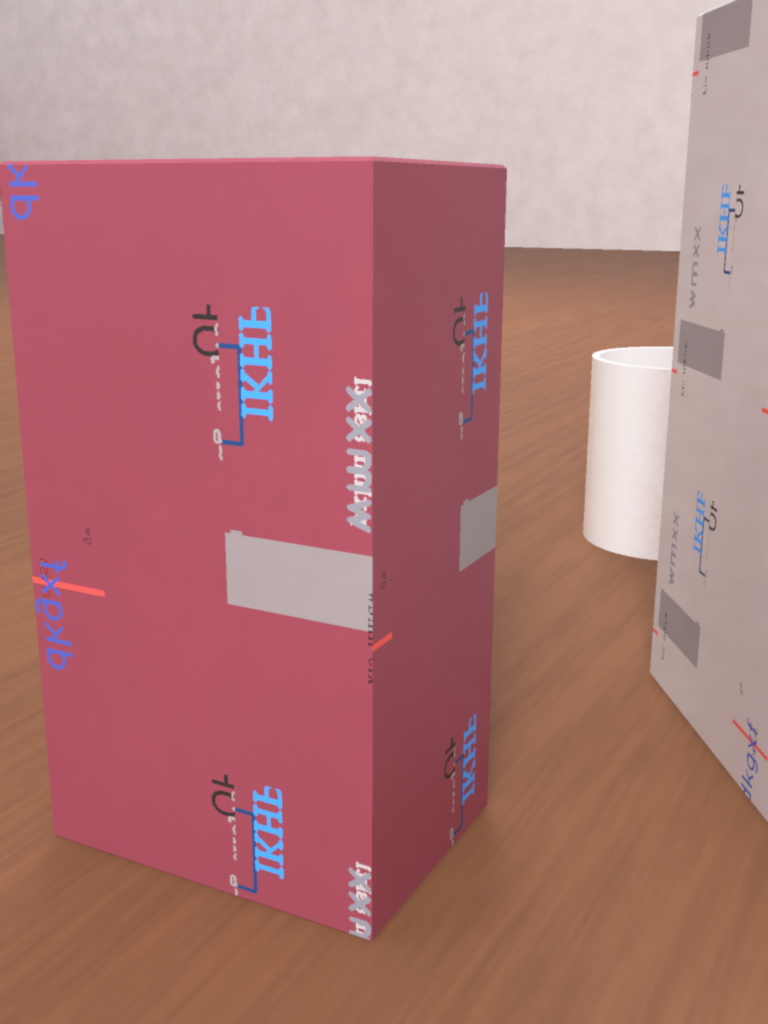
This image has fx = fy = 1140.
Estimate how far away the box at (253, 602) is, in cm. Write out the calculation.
True size ≈ 16.4 cm
Opposite edges: (253, 158), (253, 901)
Size in pixels = 901 - 158 = 743 px
Distance = focal length * true size / size in pixels = 1140 * 16.4 / 743 = 25.2 cm
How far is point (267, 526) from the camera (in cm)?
23.6
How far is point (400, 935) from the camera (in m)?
0.253
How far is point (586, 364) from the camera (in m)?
1.107
